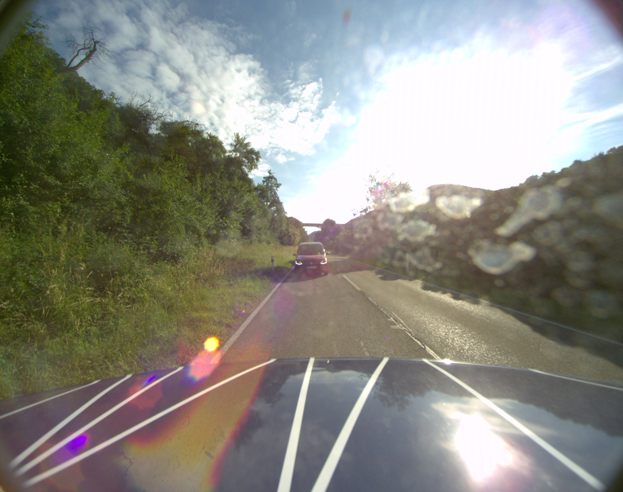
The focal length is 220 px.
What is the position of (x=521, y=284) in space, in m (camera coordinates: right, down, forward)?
(8.28, 1.44, 8.67)

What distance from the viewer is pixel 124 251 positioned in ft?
20.5

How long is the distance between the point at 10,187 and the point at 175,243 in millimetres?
3676

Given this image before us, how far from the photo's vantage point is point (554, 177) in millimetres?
7319

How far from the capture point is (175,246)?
7839 millimetres

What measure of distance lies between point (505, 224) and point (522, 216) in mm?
1084

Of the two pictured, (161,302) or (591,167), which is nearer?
(161,302)

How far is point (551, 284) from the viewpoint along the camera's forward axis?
744 centimetres

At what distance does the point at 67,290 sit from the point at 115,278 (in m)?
0.63

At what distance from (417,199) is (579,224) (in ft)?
94.4

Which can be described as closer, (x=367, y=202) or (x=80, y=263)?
(x=80, y=263)

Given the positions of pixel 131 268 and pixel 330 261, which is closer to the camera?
pixel 131 268

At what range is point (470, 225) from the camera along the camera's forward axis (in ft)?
40.7

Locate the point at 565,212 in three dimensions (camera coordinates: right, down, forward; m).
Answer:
(7.81, -1.10, 6.76)

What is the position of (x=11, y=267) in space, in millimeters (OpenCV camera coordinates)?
(-5148, 324, 3745)

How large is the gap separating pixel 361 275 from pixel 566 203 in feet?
25.4

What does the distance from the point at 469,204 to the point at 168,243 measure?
15.1 m

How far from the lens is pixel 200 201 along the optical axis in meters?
12.9

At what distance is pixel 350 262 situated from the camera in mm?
21049

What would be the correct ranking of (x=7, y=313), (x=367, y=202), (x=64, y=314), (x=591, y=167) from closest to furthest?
(x=7, y=313) < (x=64, y=314) < (x=591, y=167) < (x=367, y=202)

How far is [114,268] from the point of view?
4305mm

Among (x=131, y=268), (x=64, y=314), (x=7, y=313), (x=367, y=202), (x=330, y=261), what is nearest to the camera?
(x=7, y=313)

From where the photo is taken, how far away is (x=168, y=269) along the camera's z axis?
7.12 metres
